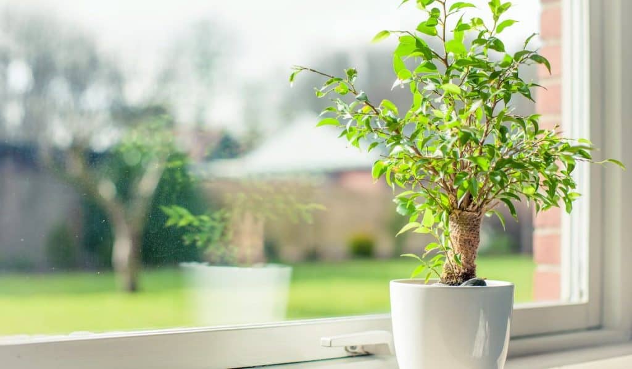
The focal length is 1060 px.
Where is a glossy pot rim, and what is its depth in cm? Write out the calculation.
Location: (435, 287)
Opposite edges: (390, 283), (513, 285)
Apparent size = √((513 - 390)² + (285 - 283)²) = 123 px
True size ≈ 14.0 cm
Distance = focal length · true size / apparent size = 1060 · 14.0 / 123 = 120.7 cm
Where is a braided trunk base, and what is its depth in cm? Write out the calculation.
Location: (463, 246)
Opposite edges: (455, 285), (468, 211)
Apparent size = √((468 - 455)² + (285 - 211)²) = 75 px
True size ≈ 8.4 cm
Distance = focal length · true size / apparent size = 1060 · 8.4 / 75 = 118.7 cm
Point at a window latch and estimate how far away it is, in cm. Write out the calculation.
Location: (362, 342)
Opposite edges: (320, 342), (392, 343)
Apparent size = √((392 - 320)² + (343 - 342)²) = 72 px
True size ≈ 9.1 cm
Distance = focal length · true size / apparent size = 1060 · 9.1 / 72 = 134.0 cm
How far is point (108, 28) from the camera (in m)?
1.21
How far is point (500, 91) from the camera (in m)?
1.16
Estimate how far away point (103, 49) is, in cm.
120.9
